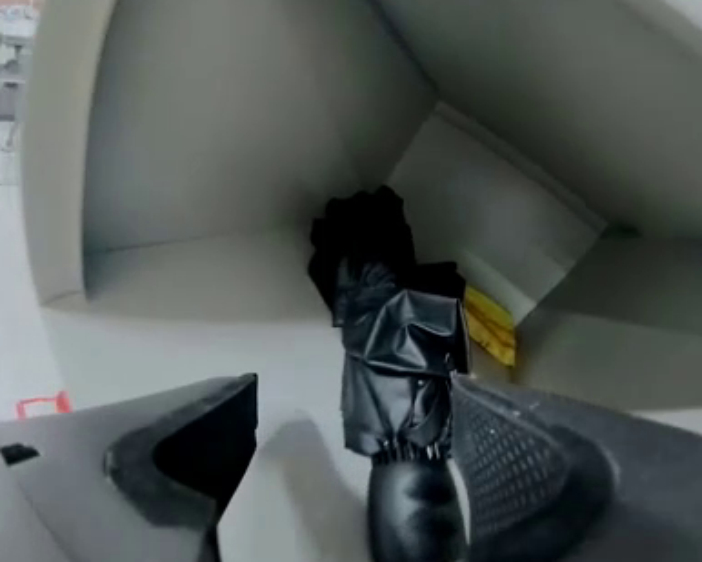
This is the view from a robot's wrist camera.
The camera's distance to the spot at pixel (279, 448) comes out to 0.120 m.
The direct distance between the spot at pixel (577, 346) and the spot at pixel (182, 188) works out to 0.333 m.
Along the camera's viewing axis, the spot at pixel (275, 462) is 0.114 m out.
From the lens, the spot at pixel (421, 44) is about 0.195 m away.
